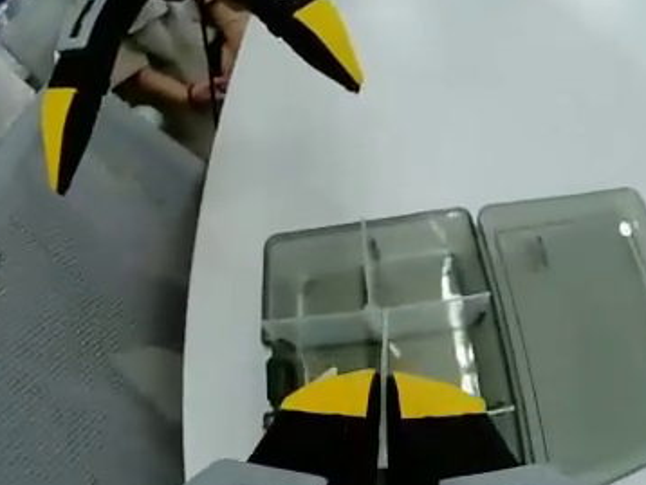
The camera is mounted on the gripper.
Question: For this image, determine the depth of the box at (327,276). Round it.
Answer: 0.24 m

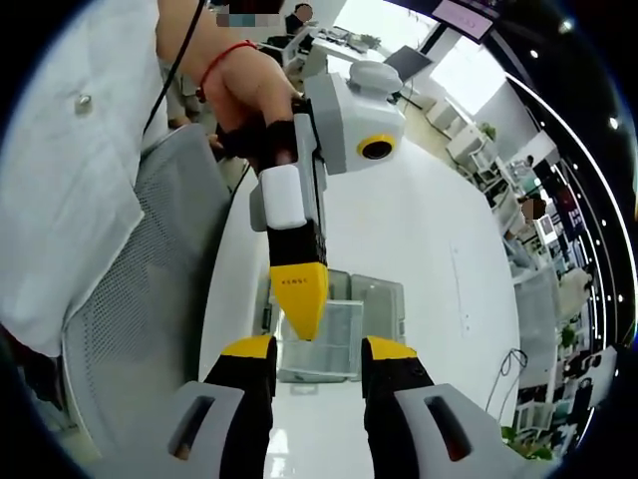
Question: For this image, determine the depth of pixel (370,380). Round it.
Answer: 0.07 m

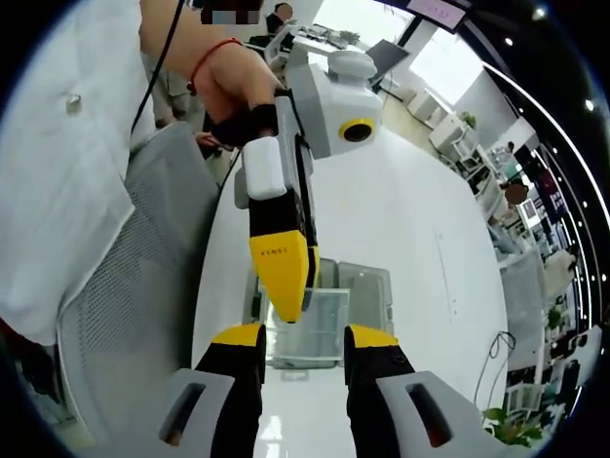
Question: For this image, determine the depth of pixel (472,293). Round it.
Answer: 0.48 m

